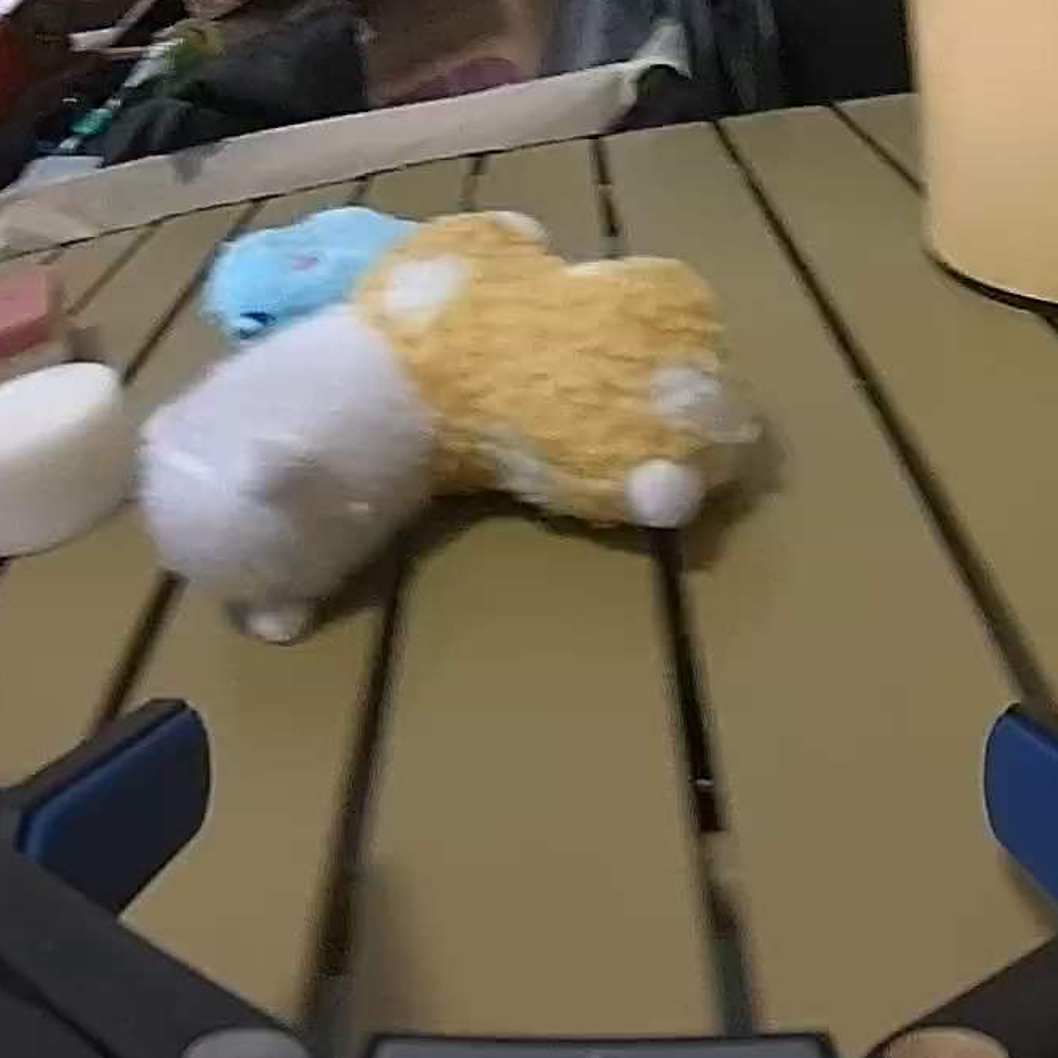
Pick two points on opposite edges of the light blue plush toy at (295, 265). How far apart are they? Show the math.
Physical size ≈ 7.4 cm
Edges: (206, 305), (403, 219)
Apparent size = sqrt((403 - 206)^2 + (305 - 219)^2) = 215 px
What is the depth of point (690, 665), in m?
0.225
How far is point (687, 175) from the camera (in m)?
0.509
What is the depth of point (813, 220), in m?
0.429
